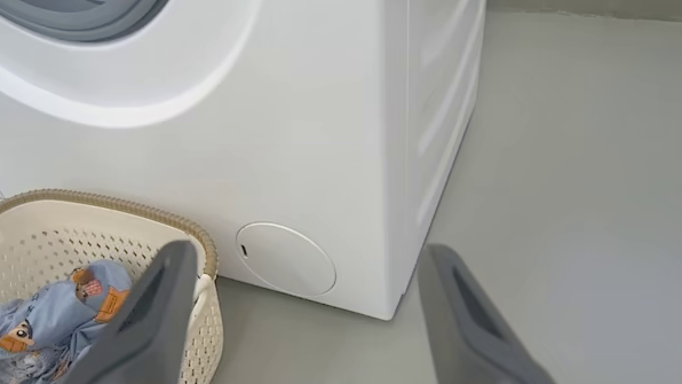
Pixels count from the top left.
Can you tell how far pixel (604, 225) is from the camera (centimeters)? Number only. 68.8
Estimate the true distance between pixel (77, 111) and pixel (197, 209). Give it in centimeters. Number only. 15.3
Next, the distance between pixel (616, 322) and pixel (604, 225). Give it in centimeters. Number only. 14.1
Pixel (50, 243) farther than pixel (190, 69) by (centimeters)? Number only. 15.5
